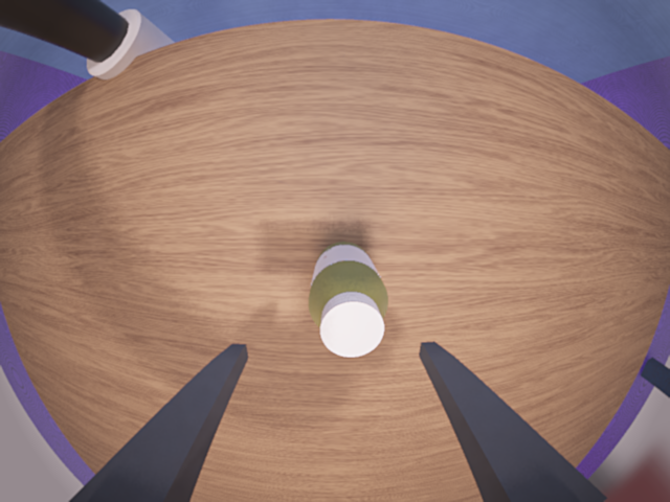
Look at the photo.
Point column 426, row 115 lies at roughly 0.197m from the camera.
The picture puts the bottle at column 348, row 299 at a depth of 0.121m.
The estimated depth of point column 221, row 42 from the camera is 0.178m.
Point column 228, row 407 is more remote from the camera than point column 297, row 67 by 0.073m.
